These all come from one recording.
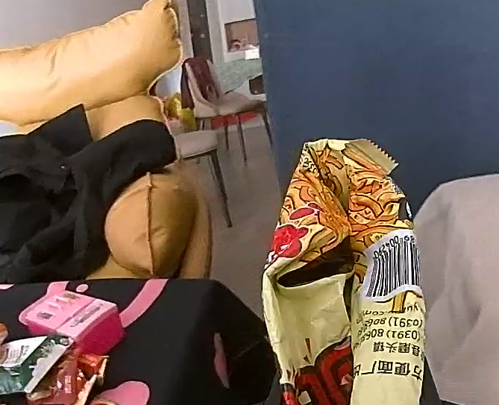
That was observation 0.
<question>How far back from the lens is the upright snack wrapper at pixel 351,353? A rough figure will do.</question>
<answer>In this image, the depth of the upright snack wrapper at pixel 351,353 is roughly 4 in.</answer>
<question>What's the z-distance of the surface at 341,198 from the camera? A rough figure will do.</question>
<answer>The range from the camera to the surface at 341,198 is 5 in.</answer>
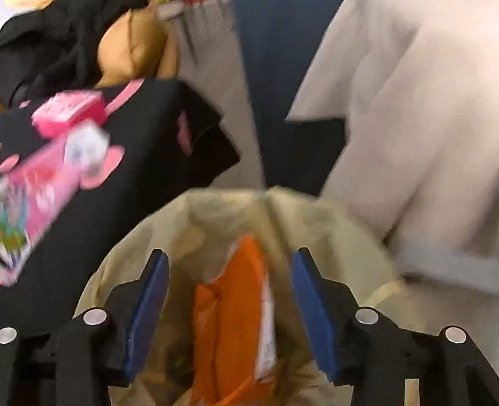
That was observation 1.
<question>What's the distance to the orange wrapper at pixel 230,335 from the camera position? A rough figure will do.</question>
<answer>The depth of the orange wrapper at pixel 230,335 is 9 in.</answer>
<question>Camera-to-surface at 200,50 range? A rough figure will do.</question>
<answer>Measured from the camera, the surface at 200,50 is 93 in away.</answer>
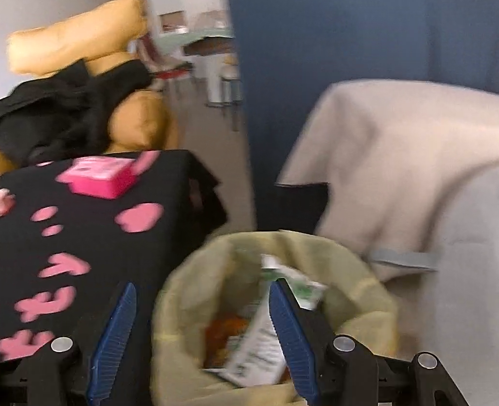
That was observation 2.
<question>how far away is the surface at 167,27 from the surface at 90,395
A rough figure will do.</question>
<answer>The direct distance between the surface at 90,395 and the surface at 167,27 works out to 246 in.</answer>
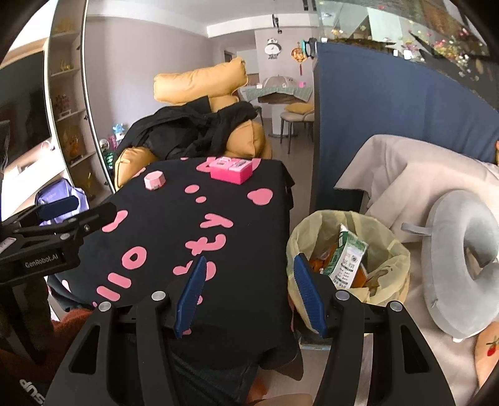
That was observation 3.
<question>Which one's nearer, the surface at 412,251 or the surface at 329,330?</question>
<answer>Of the surface at 412,251 and the surface at 329,330, nearest the camera position is the surface at 329,330.</answer>
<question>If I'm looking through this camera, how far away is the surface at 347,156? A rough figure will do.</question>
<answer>The camera is separated from the surface at 347,156 by 21 in.</answer>
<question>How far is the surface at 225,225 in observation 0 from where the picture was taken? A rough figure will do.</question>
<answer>Looking through the camera, the surface at 225,225 in observation 0 is about 96 in away.</answer>
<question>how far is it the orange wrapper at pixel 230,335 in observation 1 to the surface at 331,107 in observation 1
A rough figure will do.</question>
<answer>The vector from the orange wrapper at pixel 230,335 in observation 1 to the surface at 331,107 in observation 1 has a length of 13 in.</answer>
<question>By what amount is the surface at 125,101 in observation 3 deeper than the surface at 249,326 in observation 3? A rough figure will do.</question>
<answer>Seen from the camera, the surface at 125,101 in observation 3 lies further off than the surface at 249,326 in observation 3 by about 63 in.</answer>
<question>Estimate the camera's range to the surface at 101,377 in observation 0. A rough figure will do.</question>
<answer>The surface at 101,377 in observation 0 appears at a camera distance of 17 in.</answer>
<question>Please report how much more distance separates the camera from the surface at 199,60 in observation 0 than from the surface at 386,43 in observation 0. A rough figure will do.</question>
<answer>From the viewpoint, the surface at 199,60 in observation 0 is farther than the surface at 386,43 in observation 0 by approximately 134 in.</answer>
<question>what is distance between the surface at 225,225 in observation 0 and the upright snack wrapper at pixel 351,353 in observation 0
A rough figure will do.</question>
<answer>From the surface at 225,225 in observation 0 to the upright snack wrapper at pixel 351,353 in observation 0 it is 92 in.</answer>
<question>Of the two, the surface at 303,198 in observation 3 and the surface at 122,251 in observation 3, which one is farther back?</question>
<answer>In terms of distance to the camera, between the surface at 303,198 in observation 3 and the surface at 122,251 in observation 3 the larger belongs to the surface at 303,198 in observation 3.</answer>
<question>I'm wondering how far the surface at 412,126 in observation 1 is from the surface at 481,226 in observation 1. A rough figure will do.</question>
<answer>The surface at 481,226 in observation 1 and the surface at 412,126 in observation 1 sit about 4 in from each other.</answer>
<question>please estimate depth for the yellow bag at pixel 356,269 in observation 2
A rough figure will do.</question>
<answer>The camera sees the yellow bag at pixel 356,269 in observation 2 at a depth of 12 in.</answer>
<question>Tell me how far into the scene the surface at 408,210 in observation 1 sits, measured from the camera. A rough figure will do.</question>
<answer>The distance from the camera to the surface at 408,210 in observation 1 is 8 in.</answer>
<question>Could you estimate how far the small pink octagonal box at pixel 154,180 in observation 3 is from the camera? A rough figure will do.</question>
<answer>In camera coordinates, the small pink octagonal box at pixel 154,180 in observation 3 has a depth of 21 in.</answer>
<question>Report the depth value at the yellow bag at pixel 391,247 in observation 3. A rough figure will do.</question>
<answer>Relative to the camera, the yellow bag at pixel 391,247 in observation 3 sits at a depth of 11 in.</answer>
